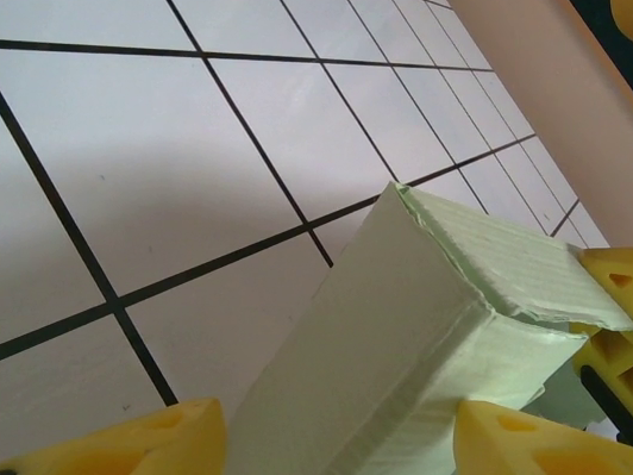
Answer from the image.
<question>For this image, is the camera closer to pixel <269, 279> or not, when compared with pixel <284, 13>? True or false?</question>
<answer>True.</answer>
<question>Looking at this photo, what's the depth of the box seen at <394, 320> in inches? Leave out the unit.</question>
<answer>3.7</answer>
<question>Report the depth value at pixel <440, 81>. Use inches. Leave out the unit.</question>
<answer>17.8</answer>
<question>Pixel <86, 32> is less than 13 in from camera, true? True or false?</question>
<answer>True.</answer>
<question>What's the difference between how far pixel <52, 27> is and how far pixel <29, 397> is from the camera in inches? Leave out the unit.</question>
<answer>2.5</answer>
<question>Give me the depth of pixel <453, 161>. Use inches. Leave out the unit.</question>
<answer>14.9</answer>
